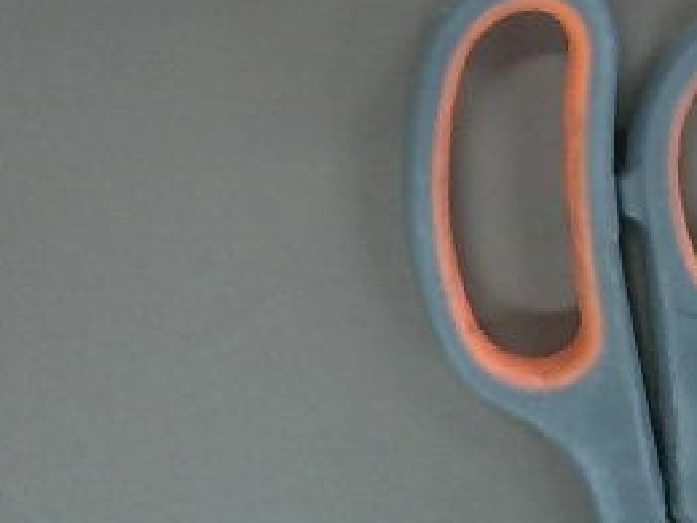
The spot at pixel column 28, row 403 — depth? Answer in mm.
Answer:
215 mm.
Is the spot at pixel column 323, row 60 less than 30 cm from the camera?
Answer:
Yes.
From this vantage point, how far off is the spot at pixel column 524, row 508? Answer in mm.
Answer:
217 mm.
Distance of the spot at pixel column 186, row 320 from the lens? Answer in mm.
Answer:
211 mm.
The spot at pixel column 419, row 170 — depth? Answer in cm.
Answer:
20.1 cm.
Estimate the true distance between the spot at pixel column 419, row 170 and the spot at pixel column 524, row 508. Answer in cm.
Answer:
6.2 cm.
